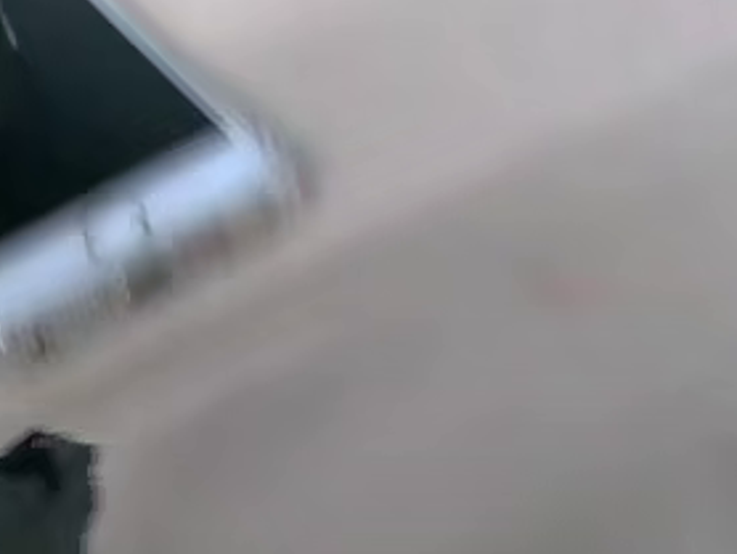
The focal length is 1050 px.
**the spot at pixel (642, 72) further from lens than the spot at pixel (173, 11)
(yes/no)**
No.

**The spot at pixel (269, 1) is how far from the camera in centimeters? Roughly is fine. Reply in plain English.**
21 cm from the camera.

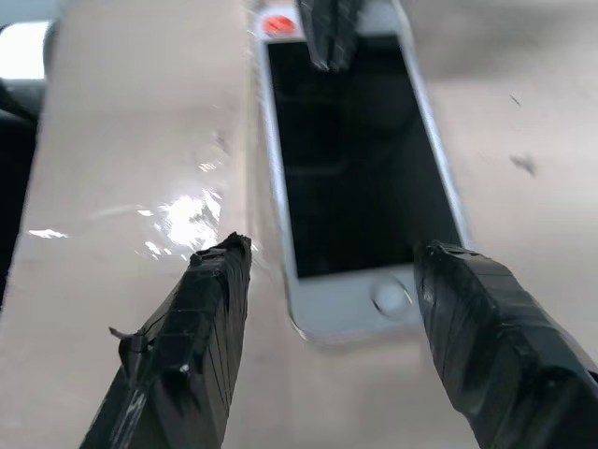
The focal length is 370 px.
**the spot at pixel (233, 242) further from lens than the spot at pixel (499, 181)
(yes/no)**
No.

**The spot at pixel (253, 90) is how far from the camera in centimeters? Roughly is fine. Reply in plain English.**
14 cm from the camera.

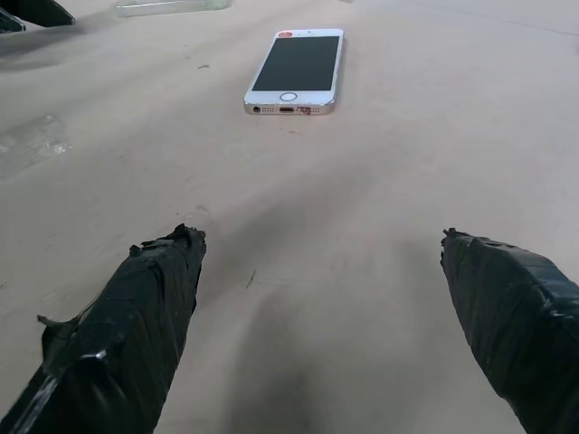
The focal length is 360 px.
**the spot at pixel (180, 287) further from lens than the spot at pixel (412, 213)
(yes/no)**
No.

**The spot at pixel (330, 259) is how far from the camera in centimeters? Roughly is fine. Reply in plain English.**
13 cm from the camera.

